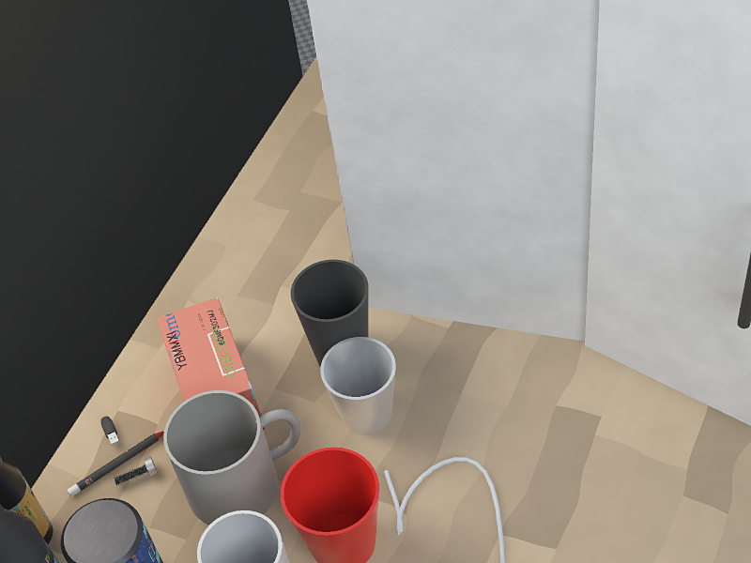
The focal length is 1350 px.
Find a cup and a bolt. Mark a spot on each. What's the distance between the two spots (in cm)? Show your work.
Cup: pixel (360, 377), depth: about 136.3 cm
Bolt: pixel (138, 471), depth: about 133.7 cm
Difference across the image: about 23.8 cm
Depth difference = 136.3 - 133.7 = 2.6 cm
Straight-line distance = sqrt(difference across the image^2 + depth difference^2) = sqrt(23.8^2 + 2.6^2) = 23.9 cm
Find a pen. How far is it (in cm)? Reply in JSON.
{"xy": [114, 464], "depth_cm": 135.1}
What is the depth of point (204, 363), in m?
1.331
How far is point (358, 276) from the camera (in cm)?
134.2
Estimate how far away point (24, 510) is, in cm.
125.4
